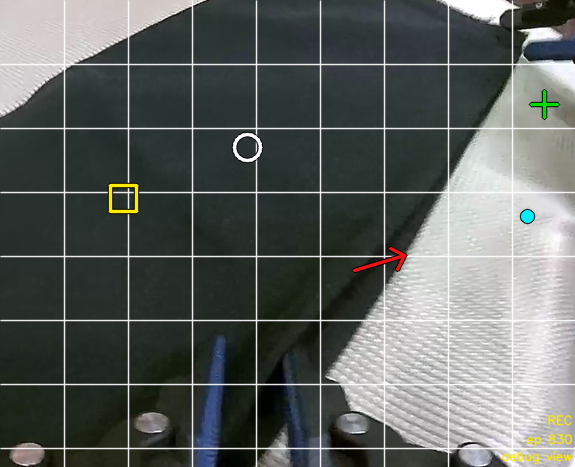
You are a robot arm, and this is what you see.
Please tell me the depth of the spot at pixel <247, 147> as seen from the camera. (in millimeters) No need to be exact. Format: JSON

{"answer_mm": 173}

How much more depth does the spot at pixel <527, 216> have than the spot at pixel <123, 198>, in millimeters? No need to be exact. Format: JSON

{"answer_mm": 24}

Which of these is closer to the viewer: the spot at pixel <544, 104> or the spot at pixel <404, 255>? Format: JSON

{"answer": "spot at pixel <404, 255>"}

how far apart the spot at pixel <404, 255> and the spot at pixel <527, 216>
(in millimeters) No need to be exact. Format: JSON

{"answer_mm": 77}

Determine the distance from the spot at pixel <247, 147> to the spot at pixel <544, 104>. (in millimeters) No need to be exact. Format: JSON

{"answer_mm": 215}

